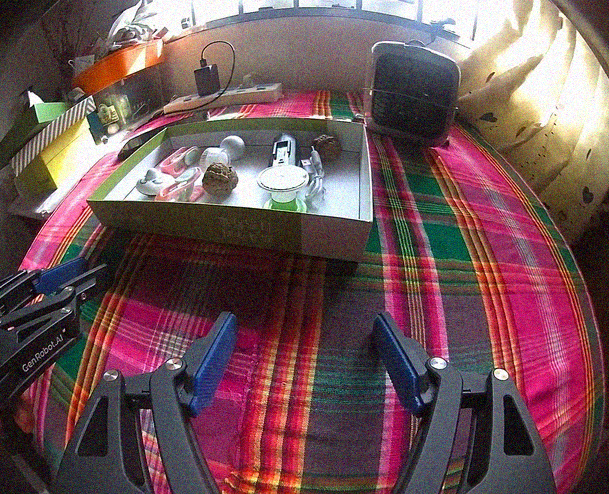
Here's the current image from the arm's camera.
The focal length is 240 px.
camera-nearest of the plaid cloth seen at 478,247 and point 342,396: point 342,396
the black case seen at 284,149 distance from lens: 20 centimetres
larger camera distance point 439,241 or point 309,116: point 309,116
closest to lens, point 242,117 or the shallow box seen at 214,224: the shallow box seen at 214,224
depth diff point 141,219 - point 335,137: -7 centimetres
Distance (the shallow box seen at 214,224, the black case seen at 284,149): 10 centimetres
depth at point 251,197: 19 centimetres
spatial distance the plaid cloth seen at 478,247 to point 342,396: 16 centimetres
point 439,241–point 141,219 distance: 23 centimetres
